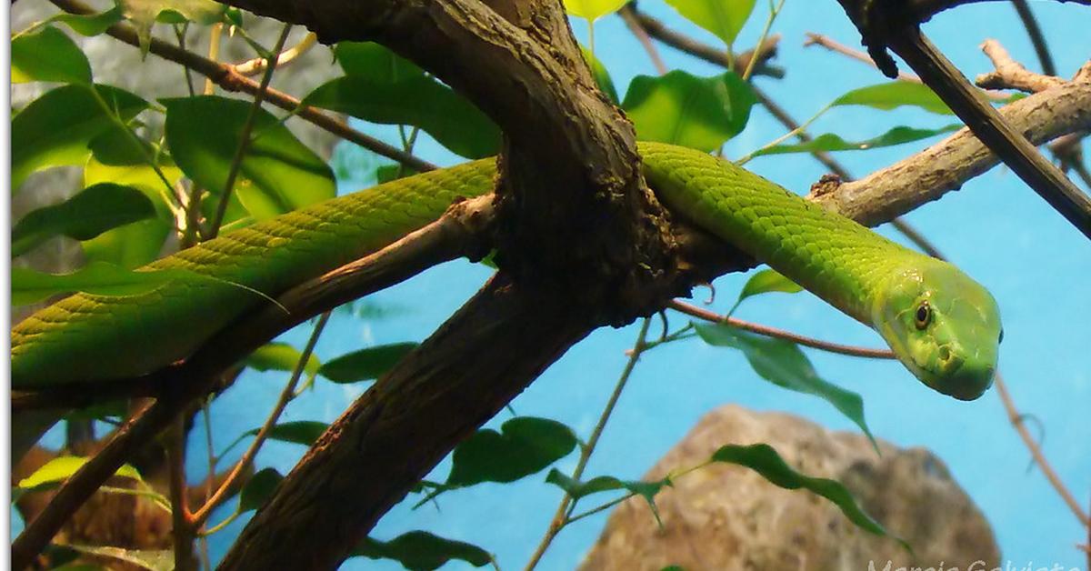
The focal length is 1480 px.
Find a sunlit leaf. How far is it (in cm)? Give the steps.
Pixel: (858, 145)
Edges: (754, 154), (961, 125)
Size in pixels = sqrt((961 - 754)^2 + (154 - 125)^2) = 209 px
Real size ≈ 5.9 cm
Depth = focal length * real size / size in pixels = 1480 * 5.9 / 209 = 41.8 cm
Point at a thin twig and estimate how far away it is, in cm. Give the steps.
Pixel: (780, 332)
Edges: (666, 305), (894, 358)
Size in pixels = sqrt((894 - 666)^2 + (358 - 305)^2) = 234 px
Real size ≈ 7.2 cm
Depth = focal length * real size / size in pixels = 1480 * 7.2 / 234 = 45.5 cm
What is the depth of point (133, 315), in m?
0.38
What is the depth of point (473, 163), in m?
0.41
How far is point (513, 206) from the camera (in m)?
0.35
